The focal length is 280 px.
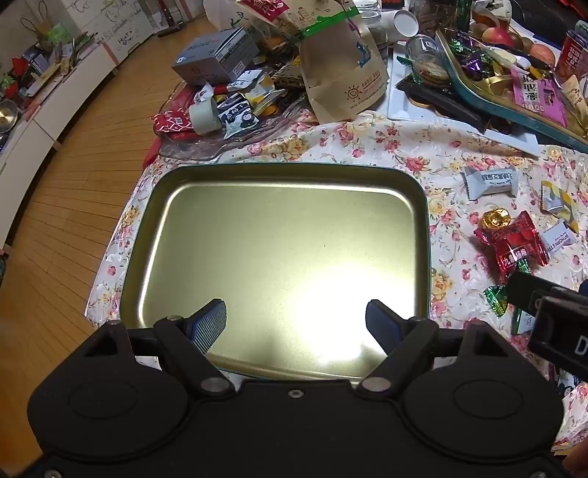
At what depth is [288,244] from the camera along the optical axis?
0.877 ft

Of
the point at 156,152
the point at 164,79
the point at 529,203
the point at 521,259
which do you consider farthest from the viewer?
the point at 164,79

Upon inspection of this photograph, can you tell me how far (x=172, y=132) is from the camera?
32.6 cm

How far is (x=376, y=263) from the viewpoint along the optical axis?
0.25 m

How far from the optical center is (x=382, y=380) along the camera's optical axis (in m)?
0.06

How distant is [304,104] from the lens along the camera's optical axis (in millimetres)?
321

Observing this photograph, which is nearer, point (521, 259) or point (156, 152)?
point (521, 259)

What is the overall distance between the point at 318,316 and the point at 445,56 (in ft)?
1.25

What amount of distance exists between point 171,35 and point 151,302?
2.13 m

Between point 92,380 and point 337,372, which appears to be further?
point 337,372

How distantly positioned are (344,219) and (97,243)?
829 millimetres

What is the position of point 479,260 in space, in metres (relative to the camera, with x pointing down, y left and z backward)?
(0.020, -0.180, -0.227)

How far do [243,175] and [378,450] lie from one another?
0.29 meters

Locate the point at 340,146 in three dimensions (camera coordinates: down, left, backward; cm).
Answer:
(-10.9, -5.1, -30.5)

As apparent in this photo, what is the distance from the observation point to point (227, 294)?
0.846 ft

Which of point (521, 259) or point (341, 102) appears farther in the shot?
point (341, 102)

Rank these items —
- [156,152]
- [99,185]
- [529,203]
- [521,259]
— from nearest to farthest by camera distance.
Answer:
1. [521,259]
2. [529,203]
3. [156,152]
4. [99,185]

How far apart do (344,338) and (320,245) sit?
3.54 inches

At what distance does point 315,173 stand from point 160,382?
0.829ft

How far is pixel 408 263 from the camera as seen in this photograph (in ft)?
0.79

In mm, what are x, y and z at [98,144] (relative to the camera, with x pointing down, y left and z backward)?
(-440, 919, -971)

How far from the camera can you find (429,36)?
0.32m

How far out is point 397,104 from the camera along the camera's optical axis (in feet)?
1.00
